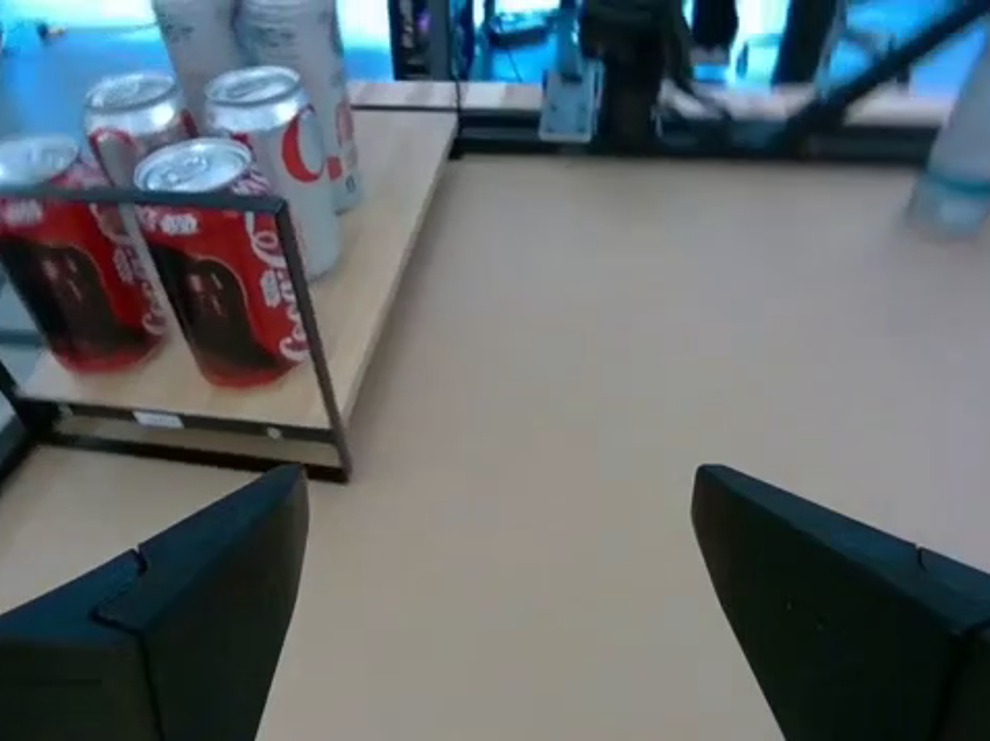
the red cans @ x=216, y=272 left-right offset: Left: 0.12 meters
